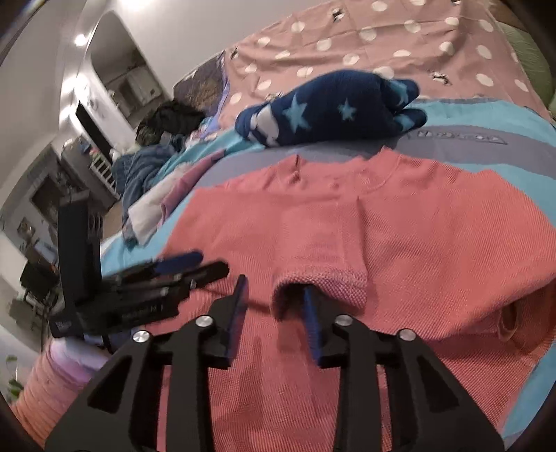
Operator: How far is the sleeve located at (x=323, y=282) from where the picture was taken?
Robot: Roughly 10.9 cm
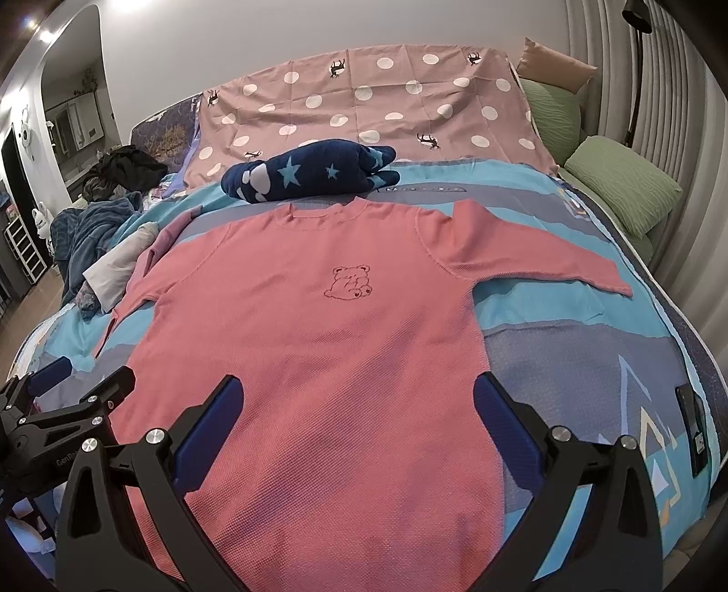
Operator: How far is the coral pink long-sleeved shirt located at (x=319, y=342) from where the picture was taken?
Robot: Roughly 24.6 cm
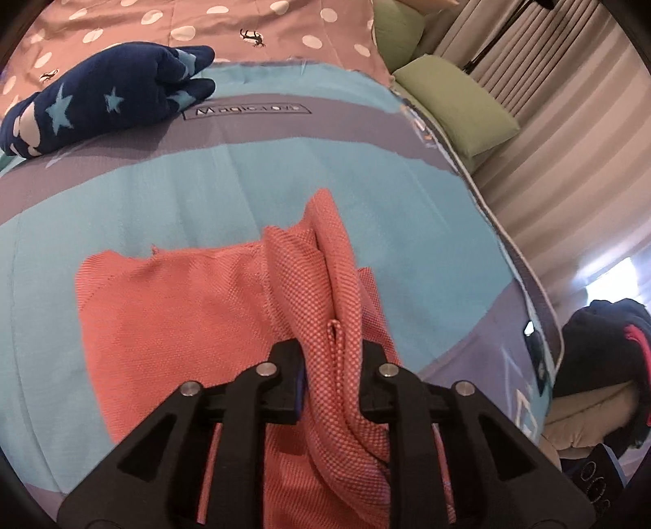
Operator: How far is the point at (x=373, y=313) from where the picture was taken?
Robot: Roughly 17.0 cm
